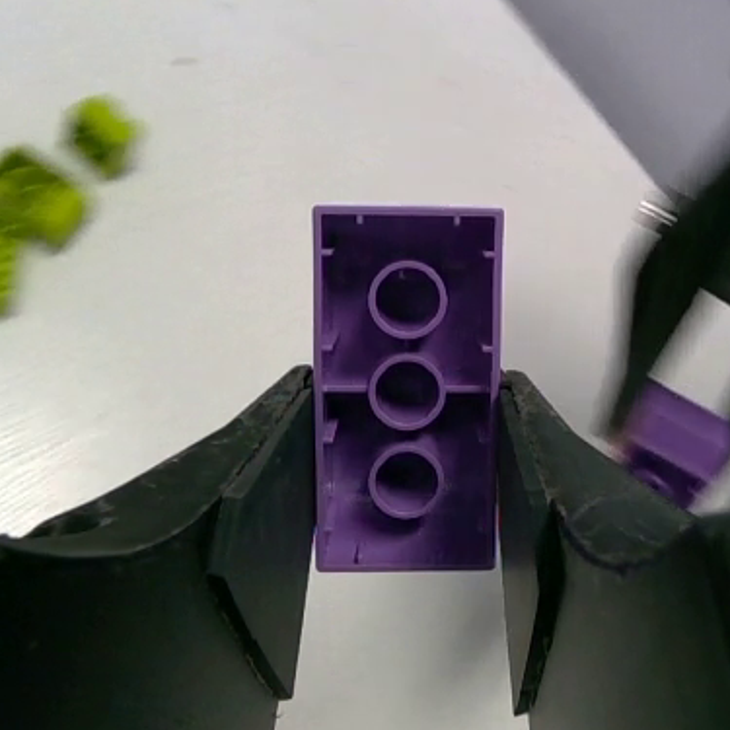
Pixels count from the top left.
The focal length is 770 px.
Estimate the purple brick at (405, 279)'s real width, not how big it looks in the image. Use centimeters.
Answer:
3.1 centimeters
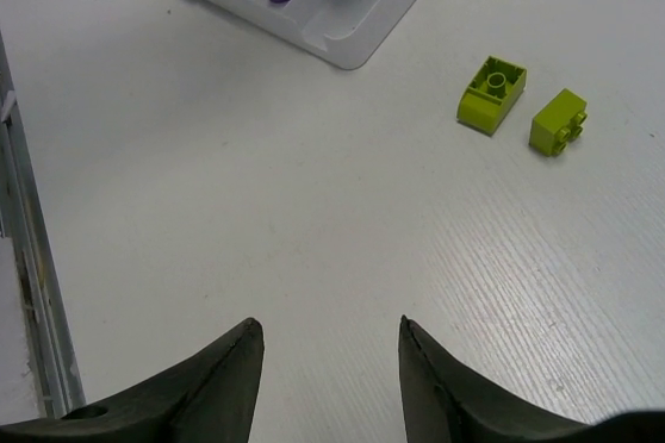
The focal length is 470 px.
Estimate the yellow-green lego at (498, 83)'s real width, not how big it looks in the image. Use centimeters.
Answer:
3.5 centimeters
